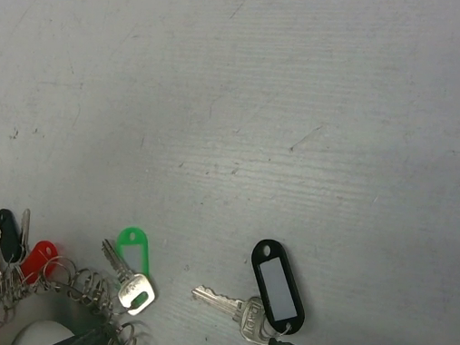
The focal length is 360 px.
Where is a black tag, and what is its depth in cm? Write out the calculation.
Location: (279, 292)
Endpoints: (264, 239), (290, 334)
Size in the image = sqrt((290 - 264)**2 + (334 - 239)**2) = 98 px
True size ~ 4.7 cm
Distance from the camera = focal length * true size / size in the image = 360 * 4.7 / 98 = 17.3 cm
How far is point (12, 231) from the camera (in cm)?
27.4
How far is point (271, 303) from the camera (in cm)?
18.1
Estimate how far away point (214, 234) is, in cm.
20.5
